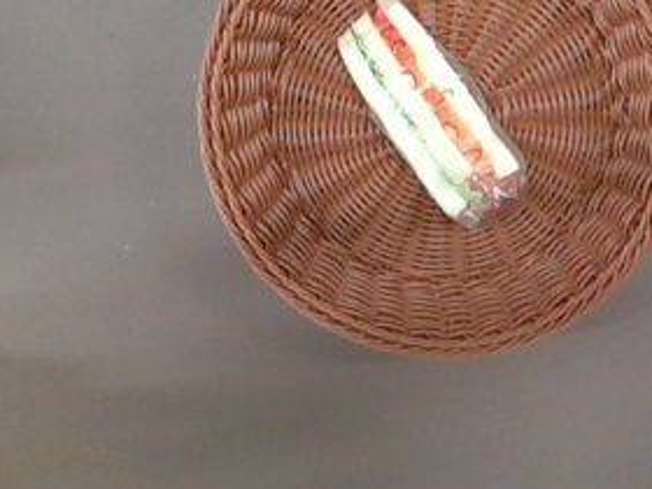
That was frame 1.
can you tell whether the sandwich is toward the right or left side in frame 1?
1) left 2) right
2) right

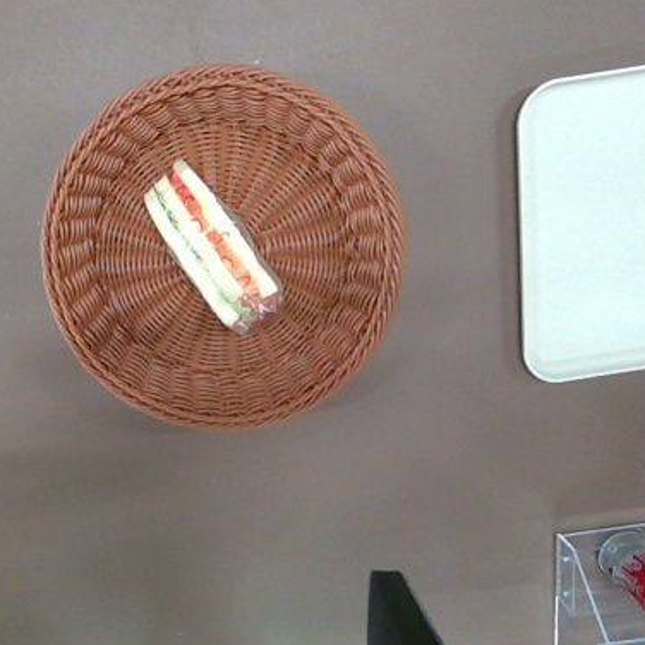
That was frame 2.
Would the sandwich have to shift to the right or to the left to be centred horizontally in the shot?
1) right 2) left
1) right

